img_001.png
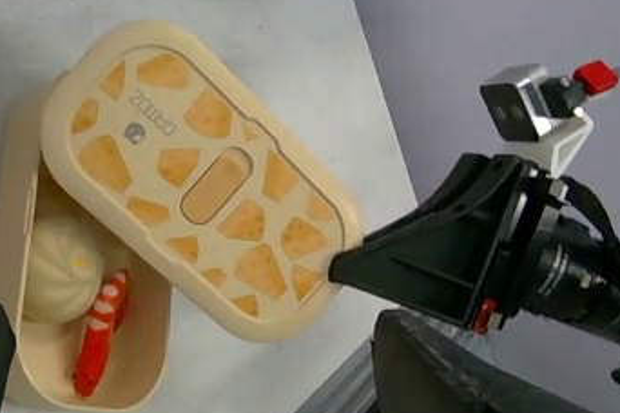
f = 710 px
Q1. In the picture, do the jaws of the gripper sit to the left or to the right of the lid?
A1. Right

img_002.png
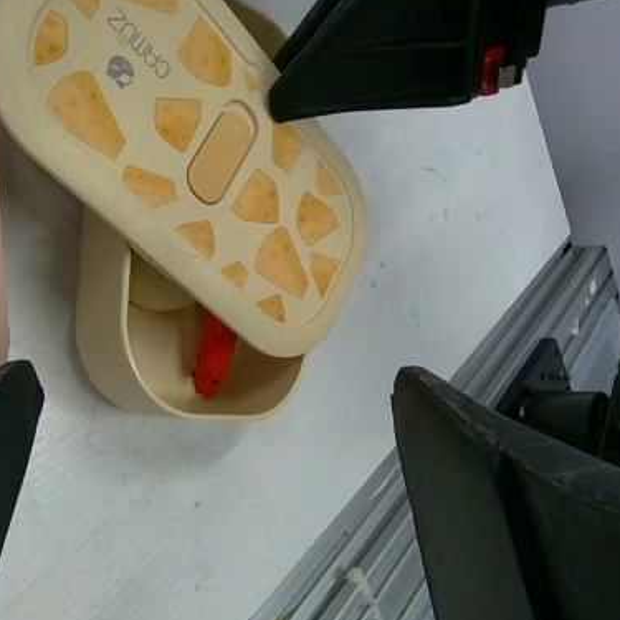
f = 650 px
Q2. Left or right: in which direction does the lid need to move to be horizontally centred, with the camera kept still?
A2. Right

